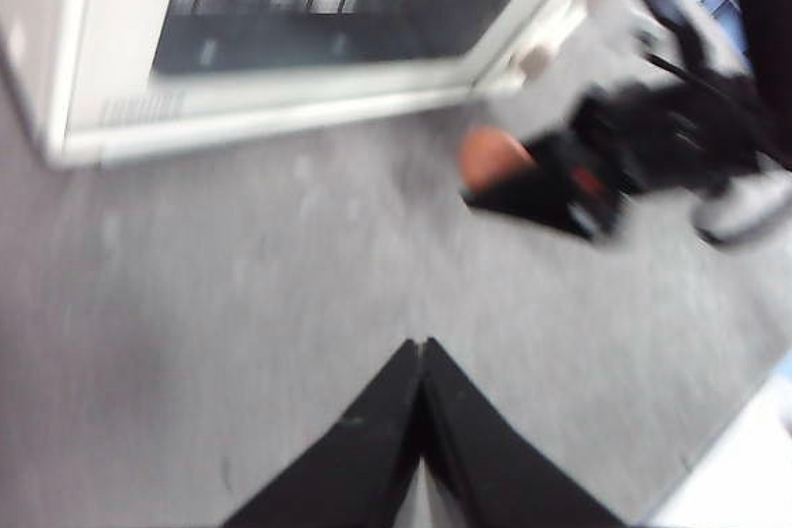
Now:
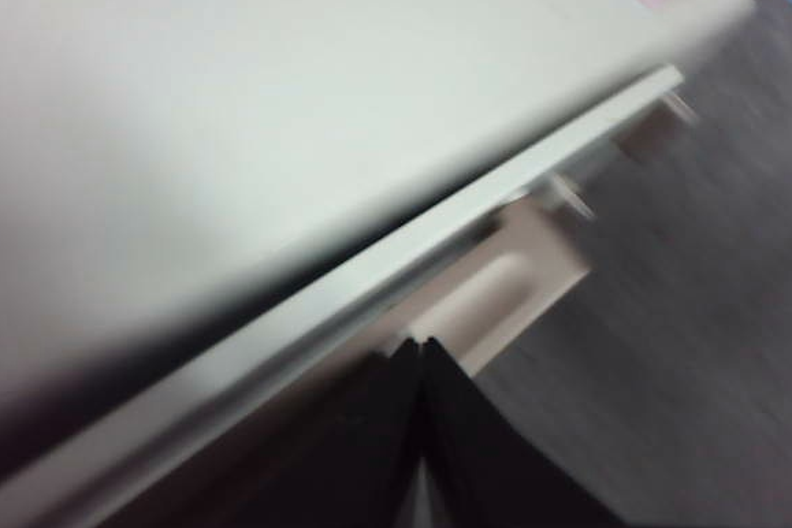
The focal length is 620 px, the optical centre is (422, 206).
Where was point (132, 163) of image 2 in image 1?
out of view
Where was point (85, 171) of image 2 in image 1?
out of view
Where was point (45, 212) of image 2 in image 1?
out of view
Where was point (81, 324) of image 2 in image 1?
out of view
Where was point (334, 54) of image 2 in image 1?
out of view
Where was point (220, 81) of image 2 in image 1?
out of view
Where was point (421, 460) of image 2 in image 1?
on the gripper
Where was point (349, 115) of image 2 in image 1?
out of view
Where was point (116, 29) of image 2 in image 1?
out of view
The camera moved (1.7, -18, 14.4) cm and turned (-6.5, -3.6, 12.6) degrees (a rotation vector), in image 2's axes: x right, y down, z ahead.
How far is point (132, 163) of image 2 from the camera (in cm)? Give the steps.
Same point in image 1: out of view, so can't triangulate
Estimated depth ≈ 11.5 cm
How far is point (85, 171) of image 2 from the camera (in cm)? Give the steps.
Same point in image 1: out of view, so can't triangulate
Estimated depth ≈ 11.1 cm
